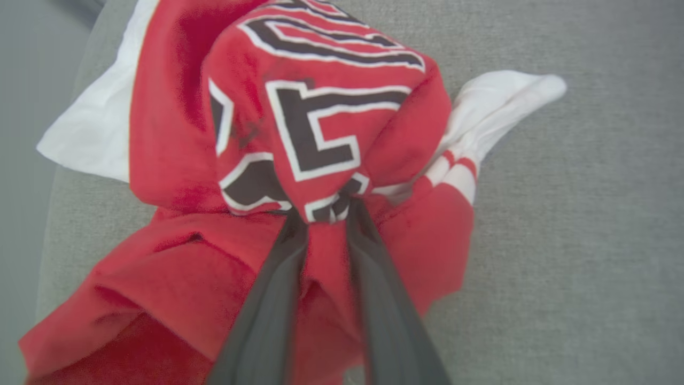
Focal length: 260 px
distance from camera to pixel (519, 294) = 12.2 cm.
pixel (497, 257) depth (from camera) = 12.6 cm.
range to pixel (536, 311) = 11.9 cm.
distance from pixel (497, 257) to pixel (536, 311) = 3.0 cm.
depth of pixel (545, 65) = 14.6 cm.
3D distance between pixel (545, 65) and pixel (595, 147) = 5.4 cm.
estimated depth of pixel (627, 158) = 12.8 cm.
estimated depth of pixel (520, 54) = 14.9 cm.
